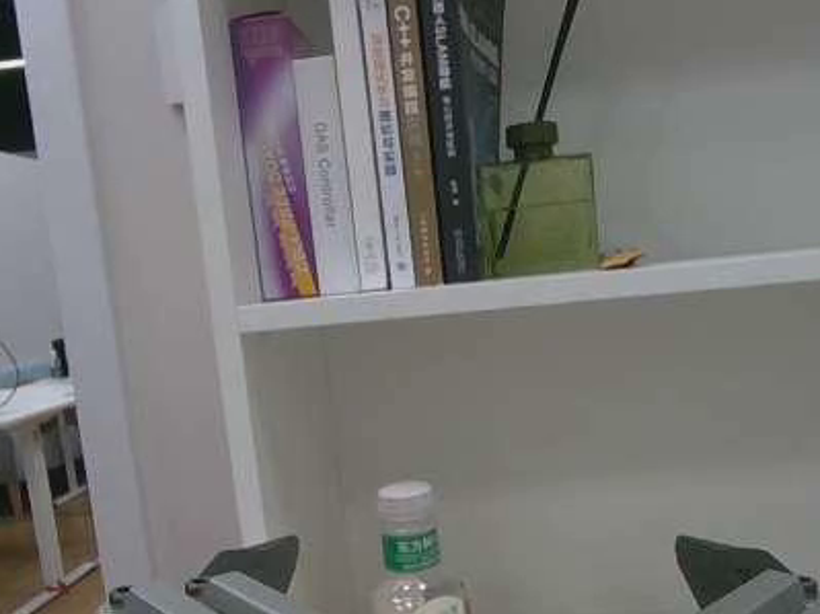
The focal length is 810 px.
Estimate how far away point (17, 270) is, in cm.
515.3
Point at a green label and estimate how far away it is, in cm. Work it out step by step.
Position in the image: (410, 551)
Opposite edges: (385, 554), (438, 549)
Apparent size = √((438 − 385)² + (554 − 549)²) = 53 px
Actual size ≈ 3.8 cm
Distance from the camera = focal length × actual size ÷ apparent size = 810 × 3.8 ÷ 53 = 58.1 cm
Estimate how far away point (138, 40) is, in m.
0.769
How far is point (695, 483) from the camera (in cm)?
77.5
